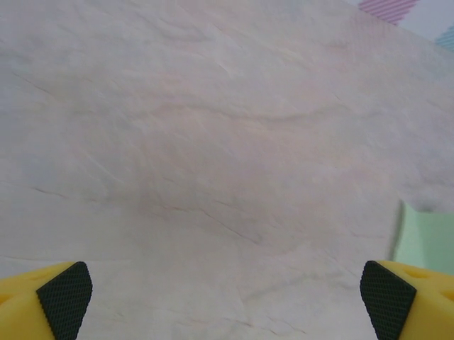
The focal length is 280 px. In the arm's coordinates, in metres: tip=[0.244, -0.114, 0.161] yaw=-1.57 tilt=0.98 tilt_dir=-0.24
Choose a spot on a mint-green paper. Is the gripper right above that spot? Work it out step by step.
Mint-green paper: pixel (424, 244)
Spot straight below the gripper: (161, 299)
Gap right in the image ≈ 0.290 m
Gap up in the image ≈ 0.058 m
Image right, in the arm's axes = (cos(yaw), sin(yaw)) = (cos(-1.57), sin(-1.57)) = (0.001, -1.000)
Image up, in the arm's axes = (-sin(yaw), cos(yaw)) = (1.000, 0.001)
Move = gap right × image right + gap up × image up = 0.290 × (0.001, -1.000) + 0.058 × (1.000, 0.001) = (0.058, -0.290) m
Target = tip + move = (0.244, -0.114) + (0.058, -0.290) = (0.302, -0.404) m
Length of the move = √(0.058² + (-0.290)²) = 0.296 m
Lined up (within 0.02 m)? 0.296 ≥ 0.02, so no
